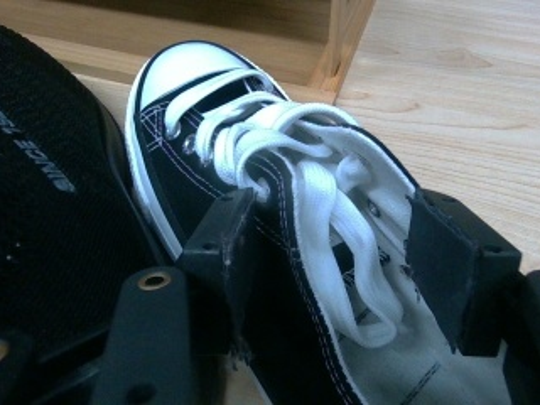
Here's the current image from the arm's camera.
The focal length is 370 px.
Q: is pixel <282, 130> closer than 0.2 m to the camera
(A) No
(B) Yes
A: B
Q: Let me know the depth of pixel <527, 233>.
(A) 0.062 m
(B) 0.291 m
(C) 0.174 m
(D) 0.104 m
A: C
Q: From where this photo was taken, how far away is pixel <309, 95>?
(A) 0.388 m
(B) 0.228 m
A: B
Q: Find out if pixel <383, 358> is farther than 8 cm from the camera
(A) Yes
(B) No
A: A
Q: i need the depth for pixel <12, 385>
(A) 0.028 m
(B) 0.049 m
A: B
